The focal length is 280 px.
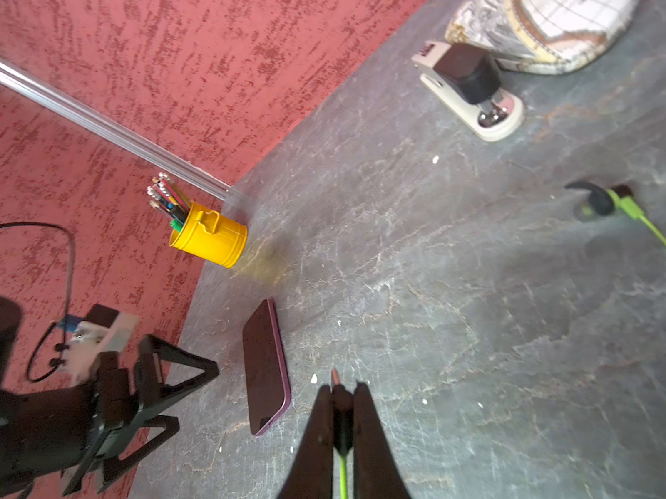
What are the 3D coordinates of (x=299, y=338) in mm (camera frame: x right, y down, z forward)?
(-39, 99, 336)

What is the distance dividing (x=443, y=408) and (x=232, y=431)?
11.86 inches

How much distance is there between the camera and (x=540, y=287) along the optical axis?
0.171m

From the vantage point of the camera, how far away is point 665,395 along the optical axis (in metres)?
0.122

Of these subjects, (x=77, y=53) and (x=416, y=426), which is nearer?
(x=416, y=426)

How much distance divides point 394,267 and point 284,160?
0.399 meters

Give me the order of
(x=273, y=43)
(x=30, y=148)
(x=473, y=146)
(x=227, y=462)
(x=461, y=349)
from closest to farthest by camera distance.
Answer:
(x=461, y=349), (x=473, y=146), (x=227, y=462), (x=273, y=43), (x=30, y=148)

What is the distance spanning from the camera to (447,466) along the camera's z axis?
0.176 m

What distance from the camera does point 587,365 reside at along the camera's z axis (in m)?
0.144

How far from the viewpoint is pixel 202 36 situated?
49.2cm

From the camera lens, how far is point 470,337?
19.2 cm

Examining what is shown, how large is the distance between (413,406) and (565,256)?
0.137m

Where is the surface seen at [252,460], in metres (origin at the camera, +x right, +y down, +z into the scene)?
(-0.091, 0.223, 0.323)

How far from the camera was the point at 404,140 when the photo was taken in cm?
31.8

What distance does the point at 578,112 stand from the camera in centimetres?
18.8

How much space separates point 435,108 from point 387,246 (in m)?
0.150

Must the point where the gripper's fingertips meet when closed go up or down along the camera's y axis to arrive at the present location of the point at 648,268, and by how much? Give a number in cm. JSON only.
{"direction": "up", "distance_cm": 4.0}

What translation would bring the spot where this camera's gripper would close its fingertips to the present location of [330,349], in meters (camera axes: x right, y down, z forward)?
(-0.005, 0.046, 0.195)

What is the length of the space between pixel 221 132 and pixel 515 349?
715 mm

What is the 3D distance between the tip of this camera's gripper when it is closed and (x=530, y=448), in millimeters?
128

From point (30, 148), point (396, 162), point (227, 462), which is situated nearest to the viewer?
point (396, 162)

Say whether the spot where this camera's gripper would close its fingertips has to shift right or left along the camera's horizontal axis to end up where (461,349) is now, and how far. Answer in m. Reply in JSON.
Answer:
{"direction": "right", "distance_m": 0.087}

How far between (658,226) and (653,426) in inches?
3.56

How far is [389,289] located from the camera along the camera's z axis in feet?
0.855

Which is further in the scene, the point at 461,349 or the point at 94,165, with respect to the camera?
the point at 94,165

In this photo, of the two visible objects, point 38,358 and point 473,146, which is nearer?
point 473,146

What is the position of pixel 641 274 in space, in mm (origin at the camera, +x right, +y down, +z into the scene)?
(159, 12, 140)
